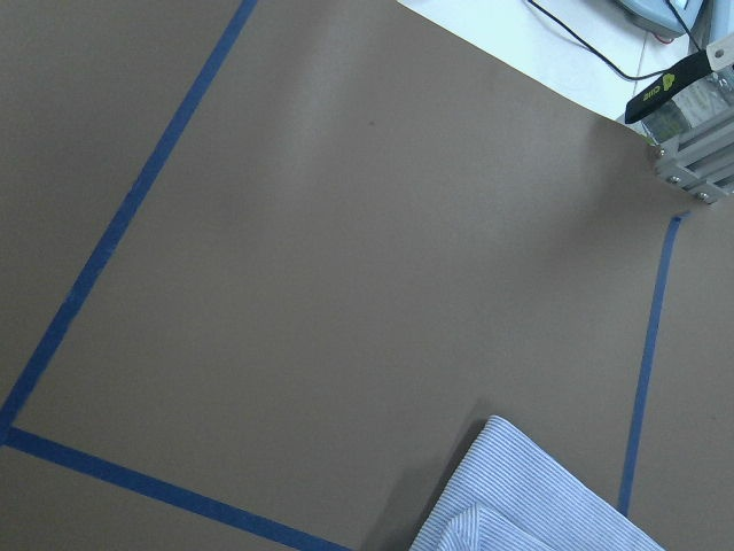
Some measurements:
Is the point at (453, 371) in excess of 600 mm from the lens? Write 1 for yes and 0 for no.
0
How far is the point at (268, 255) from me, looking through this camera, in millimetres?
357
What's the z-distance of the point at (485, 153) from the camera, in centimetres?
43.1
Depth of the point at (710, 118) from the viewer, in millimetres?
439
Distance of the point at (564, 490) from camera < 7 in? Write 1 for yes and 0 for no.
0
